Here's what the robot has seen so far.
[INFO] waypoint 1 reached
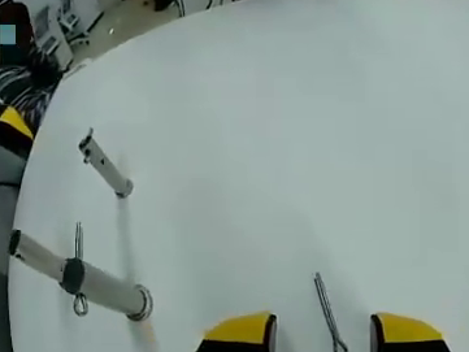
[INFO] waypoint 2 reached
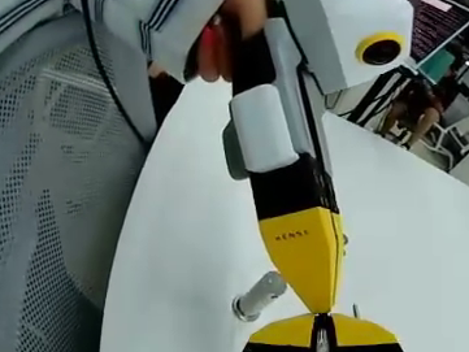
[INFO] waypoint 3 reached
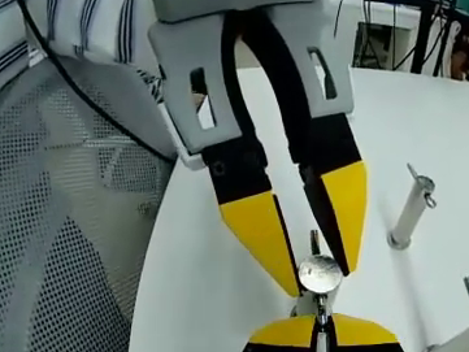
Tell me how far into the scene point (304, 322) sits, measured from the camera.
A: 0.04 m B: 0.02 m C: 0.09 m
C: 0.09 m
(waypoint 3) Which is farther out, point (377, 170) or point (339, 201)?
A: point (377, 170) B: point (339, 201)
A: point (377, 170)
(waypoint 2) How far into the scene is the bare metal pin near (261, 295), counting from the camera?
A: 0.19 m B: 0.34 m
A: 0.19 m
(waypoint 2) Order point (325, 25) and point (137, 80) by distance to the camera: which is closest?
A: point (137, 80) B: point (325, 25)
B: point (325, 25)
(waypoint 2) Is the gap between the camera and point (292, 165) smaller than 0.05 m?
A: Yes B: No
B: No
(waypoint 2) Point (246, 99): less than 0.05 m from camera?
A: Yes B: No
B: No
